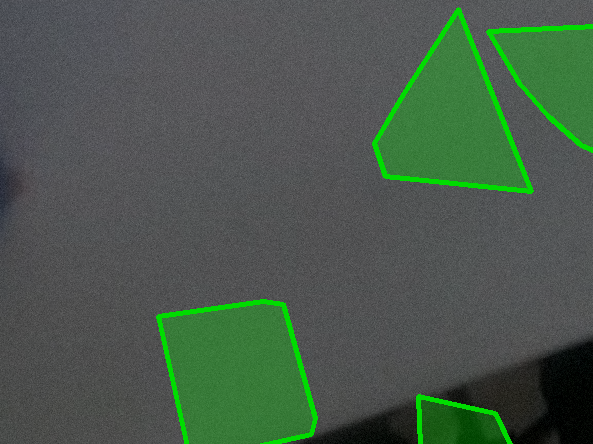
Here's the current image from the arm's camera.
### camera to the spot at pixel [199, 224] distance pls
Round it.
0.36 m.

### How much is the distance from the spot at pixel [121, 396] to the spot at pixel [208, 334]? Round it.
0.04 m.

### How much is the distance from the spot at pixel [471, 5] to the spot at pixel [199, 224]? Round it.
0.13 m.

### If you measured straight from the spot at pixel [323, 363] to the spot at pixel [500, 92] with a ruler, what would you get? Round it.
0.13 m.

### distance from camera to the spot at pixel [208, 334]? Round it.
0.37 m.

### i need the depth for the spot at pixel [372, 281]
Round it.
0.38 m.

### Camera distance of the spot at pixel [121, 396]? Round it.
0.37 m.

